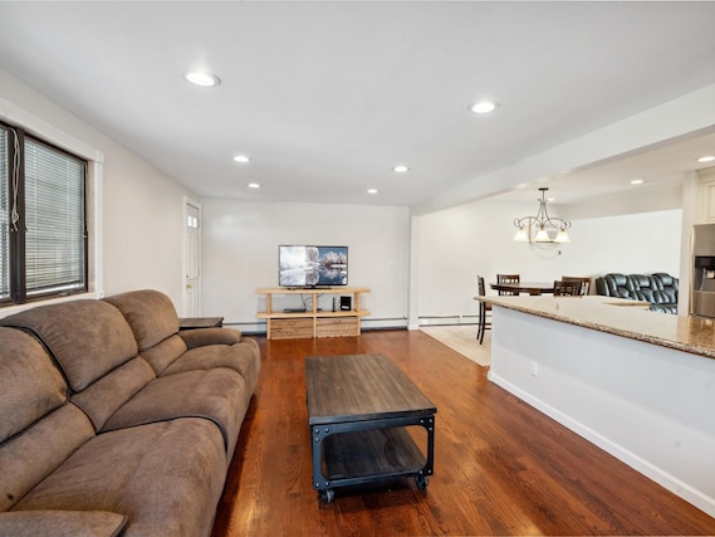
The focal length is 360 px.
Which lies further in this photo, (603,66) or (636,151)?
(636,151)

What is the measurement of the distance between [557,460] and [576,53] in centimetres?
238

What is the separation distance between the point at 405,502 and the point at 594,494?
1085mm

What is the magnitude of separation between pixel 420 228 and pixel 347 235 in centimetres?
135

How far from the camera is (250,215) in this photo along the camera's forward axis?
6.10 m

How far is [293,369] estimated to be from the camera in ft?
14.2

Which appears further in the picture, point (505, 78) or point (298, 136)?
point (298, 136)

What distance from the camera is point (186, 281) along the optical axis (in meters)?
4.91

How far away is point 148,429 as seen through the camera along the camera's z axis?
1852 mm

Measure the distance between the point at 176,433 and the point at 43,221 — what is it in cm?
165

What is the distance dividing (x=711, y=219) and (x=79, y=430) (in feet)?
18.9

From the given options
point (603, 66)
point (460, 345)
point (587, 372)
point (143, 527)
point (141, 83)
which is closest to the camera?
point (143, 527)

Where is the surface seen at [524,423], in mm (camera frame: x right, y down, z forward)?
(1359, 1255, 2906)

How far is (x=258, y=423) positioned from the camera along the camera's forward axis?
2.94 m

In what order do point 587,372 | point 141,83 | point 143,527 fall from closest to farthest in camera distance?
point 143,527 < point 141,83 < point 587,372

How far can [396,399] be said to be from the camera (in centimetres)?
220

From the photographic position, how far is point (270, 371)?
13.9 ft

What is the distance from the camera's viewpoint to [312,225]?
6.30 metres

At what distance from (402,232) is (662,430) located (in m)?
4.93

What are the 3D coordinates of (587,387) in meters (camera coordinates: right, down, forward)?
(1.73, 0.90, 2.67)

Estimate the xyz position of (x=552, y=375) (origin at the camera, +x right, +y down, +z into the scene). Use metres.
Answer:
(1.66, 0.91, 3.03)

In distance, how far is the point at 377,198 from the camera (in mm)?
5687

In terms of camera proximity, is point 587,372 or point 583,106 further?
point 587,372
